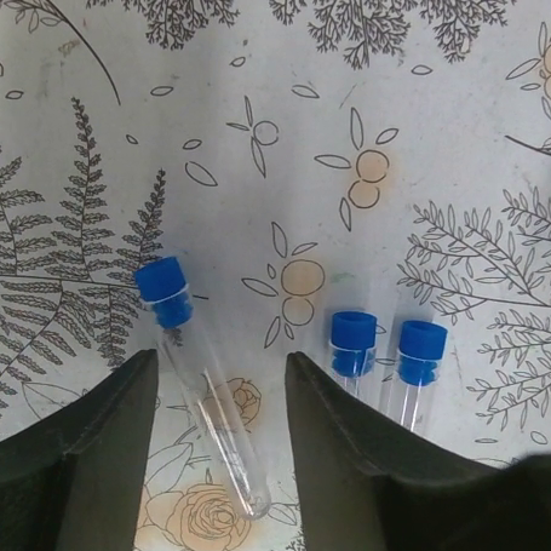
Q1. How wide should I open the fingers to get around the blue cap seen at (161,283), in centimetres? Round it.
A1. Probably around 1 centimetre.

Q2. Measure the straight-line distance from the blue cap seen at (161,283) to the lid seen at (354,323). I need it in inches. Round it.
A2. About 2 inches.

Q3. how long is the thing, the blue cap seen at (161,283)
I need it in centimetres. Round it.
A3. It's about 2 centimetres long.

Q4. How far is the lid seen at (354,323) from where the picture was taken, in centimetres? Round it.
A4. I'd say 14 centimetres.

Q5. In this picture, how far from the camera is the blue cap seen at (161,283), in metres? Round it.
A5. 0.14 metres.

